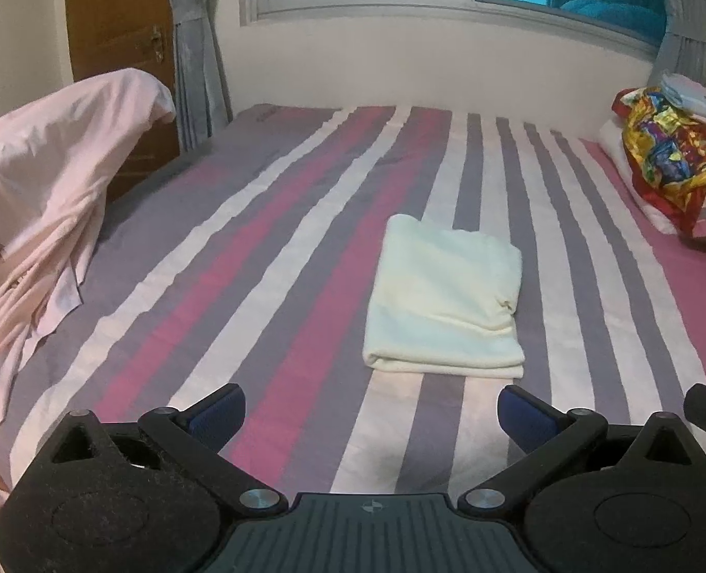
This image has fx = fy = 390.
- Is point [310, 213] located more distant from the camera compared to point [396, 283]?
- Yep.
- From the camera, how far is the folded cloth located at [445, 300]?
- ~467 millimeters.
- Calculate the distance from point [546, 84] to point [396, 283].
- ~1125 millimeters.
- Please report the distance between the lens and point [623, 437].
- ~74 millimeters.
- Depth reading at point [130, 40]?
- ~1300 millimeters.
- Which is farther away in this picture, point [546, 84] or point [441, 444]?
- Point [546, 84].
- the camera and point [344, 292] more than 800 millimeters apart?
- Nope.
